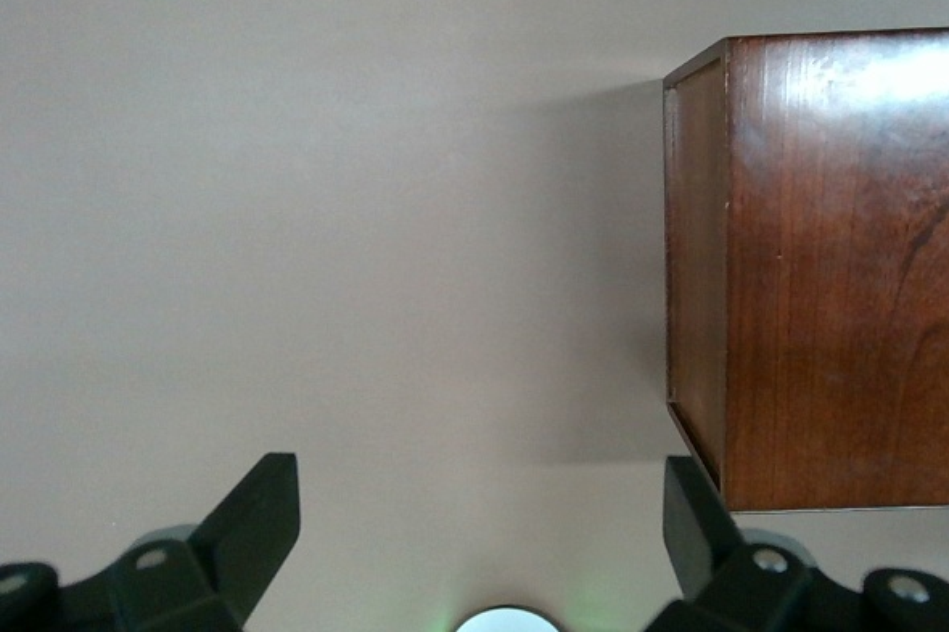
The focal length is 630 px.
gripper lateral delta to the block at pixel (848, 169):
right 23.4 centimeters
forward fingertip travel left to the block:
26.9 centimeters
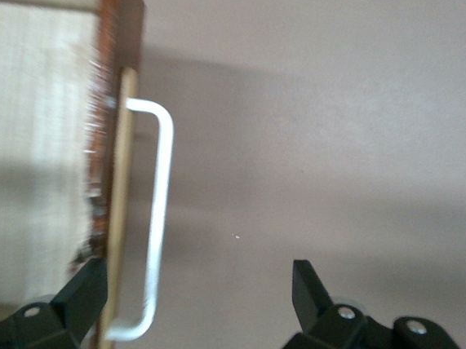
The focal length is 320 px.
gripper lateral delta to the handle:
left 5.7 centimeters
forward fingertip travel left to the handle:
4.7 centimeters
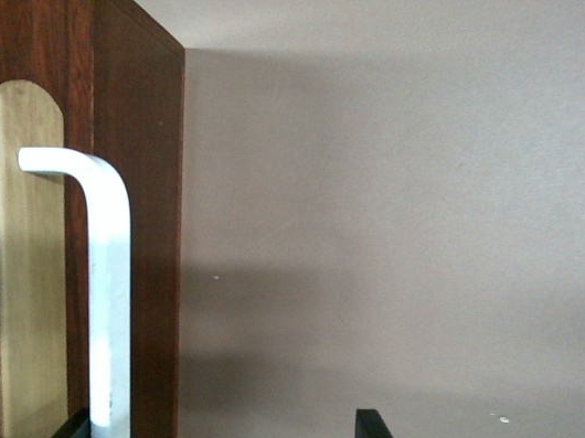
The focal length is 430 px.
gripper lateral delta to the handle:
left 3.8 centimeters
